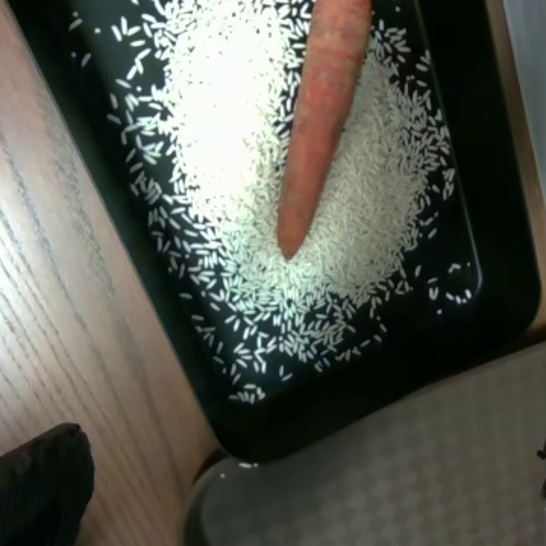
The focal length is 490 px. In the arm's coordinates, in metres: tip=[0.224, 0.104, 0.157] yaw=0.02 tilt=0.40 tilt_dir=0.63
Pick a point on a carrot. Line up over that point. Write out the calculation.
Carrot: at (337, 40)
Spot straight below the gripper: (207, 267)
Error right in the image ≈ 0.055 m
Error up in the image ≈ 0.105 m
Image right, in the arm's axes = (cos(yaw), sin(yaw)) = (cos(0.02), sin(0.02)) = (1.000, 0.020)
Image up, in the arm's axes = (-sin(yaw), cos(yaw)) = (-0.020, 1.000)
Move = error right · image right + error up · image up = 0.055 · (1.000, 0.020) + 0.105 · (-0.020, 1.000) = (0.053, 0.106) m
New position = tip + move = (0.224, 0.104) + (0.053, 0.106) = (0.277, 0.210) m
Distance to move = √(0.053² + 0.106²) = 0.119 m
Lined up before the move (within 0.02 m)? 0.119 ≥ 0.02, so no
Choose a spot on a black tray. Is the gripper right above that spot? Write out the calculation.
Black tray: at (449, 335)
Spot straight below the gripper: (207, 267)
Error right in the image ≈ 0.139 m
Error up in the image ≈ -0.049 m
Image right, in the arm's axes = (cos(yaw), sin(yaw)) = (cos(0.02), sin(0.02)) = (1.000, 0.020)
Image up, in the arm's axes = (-sin(yaw), cos(yaw)) = (-0.020, 1.000)
Move = error right · image right + error up · image up = 0.139 · (1.000, 0.020) + (-0.049) · (-0.020, 1.000) = (0.140, -0.046) m
New position = tip + move = (0.224, 0.104) + (0.140, -0.046) = (0.364, 0.058) m
Distance to move = √(0.140² + (-0.046)²) = 0.147 m
Lined up (within 0.02 m)? 0.147 ≥ 0.02, so no
